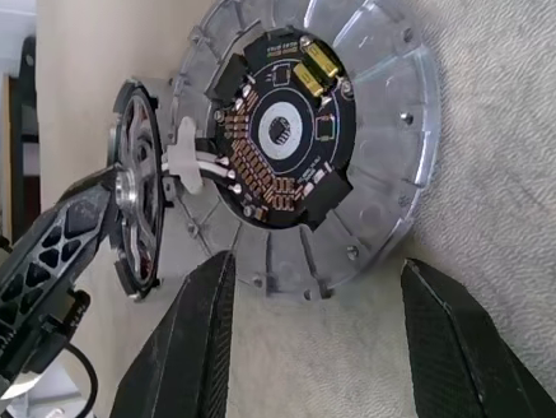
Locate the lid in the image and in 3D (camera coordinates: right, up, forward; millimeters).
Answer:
(308, 126), at (7, 21, 129)

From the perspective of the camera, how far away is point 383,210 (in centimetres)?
11.3

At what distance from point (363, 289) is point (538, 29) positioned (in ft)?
0.21

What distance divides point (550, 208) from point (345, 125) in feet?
0.16

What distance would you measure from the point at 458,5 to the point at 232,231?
0.09 m

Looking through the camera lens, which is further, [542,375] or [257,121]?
[257,121]

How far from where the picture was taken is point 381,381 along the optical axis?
12.1 cm

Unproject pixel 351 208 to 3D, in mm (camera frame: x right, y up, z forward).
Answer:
(17, 0, 119)

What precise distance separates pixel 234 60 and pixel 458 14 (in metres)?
0.07

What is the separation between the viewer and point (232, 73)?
0.491 ft

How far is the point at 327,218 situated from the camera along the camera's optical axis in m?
0.12

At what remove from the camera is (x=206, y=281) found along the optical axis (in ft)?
0.29

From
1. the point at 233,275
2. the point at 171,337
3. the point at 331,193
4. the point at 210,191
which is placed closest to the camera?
the point at 171,337

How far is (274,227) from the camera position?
0.14 metres

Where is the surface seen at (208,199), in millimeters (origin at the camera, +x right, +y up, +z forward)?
(-23, 3, 165)

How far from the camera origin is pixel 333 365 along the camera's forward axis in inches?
5.25

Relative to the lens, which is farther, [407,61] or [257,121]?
[257,121]

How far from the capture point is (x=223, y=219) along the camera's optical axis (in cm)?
15.8
